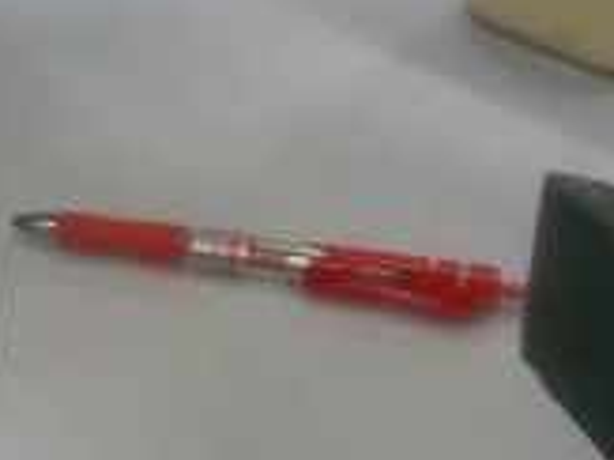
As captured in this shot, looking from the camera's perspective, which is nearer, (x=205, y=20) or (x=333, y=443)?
(x=333, y=443)

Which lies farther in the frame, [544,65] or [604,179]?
[544,65]

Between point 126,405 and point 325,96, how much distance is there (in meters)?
0.138

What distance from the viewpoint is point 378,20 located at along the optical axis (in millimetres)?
328

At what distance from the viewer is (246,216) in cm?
25.1

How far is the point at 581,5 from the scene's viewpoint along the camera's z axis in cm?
28.3

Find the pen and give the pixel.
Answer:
(273,262)

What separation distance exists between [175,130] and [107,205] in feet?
0.136

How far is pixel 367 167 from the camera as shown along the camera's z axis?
0.267 m

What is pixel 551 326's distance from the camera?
0.100 m

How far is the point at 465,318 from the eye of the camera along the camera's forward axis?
0.225 m

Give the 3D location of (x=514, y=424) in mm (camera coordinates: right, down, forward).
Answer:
(47, 45, 205)

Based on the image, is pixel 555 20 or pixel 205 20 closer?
pixel 555 20

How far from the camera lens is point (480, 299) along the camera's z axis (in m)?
0.219

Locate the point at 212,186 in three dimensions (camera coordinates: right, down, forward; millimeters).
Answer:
(-31, -14, 260)

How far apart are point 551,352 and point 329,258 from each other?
0.416 feet

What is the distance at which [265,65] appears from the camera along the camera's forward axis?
30.7 cm

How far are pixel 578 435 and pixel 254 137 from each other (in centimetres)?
13.4
